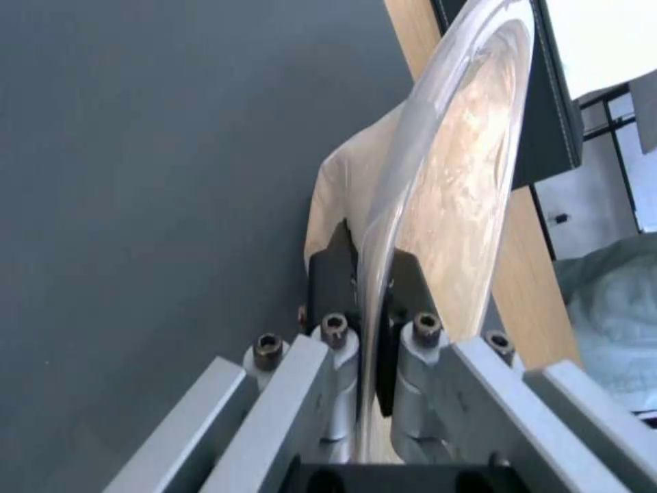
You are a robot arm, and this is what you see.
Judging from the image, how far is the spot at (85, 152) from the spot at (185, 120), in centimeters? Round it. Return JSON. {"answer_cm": 4}
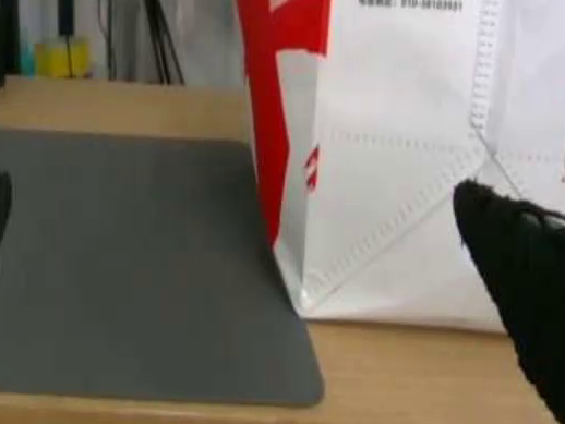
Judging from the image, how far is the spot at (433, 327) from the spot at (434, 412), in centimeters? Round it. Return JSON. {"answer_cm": 7}
